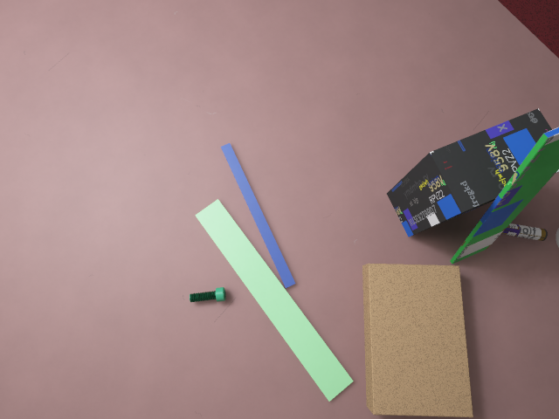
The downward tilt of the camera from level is 76°.
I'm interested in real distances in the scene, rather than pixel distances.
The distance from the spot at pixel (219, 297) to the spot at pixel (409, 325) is 0.204 m.
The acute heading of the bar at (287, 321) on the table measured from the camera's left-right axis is 53°.
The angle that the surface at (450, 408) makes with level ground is 0°.
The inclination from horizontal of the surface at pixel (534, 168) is 71°.
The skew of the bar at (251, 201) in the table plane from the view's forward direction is 25°.
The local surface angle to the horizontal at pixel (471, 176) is 0°.
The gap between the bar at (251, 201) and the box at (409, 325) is 0.078 m.
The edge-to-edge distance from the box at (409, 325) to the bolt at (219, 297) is 0.156 m.
